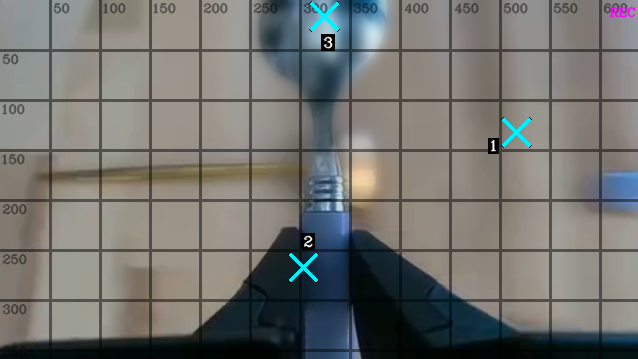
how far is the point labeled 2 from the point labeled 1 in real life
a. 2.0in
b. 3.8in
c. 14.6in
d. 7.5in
d
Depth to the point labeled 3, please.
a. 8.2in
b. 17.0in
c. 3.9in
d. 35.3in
c
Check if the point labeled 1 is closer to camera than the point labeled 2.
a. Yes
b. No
b
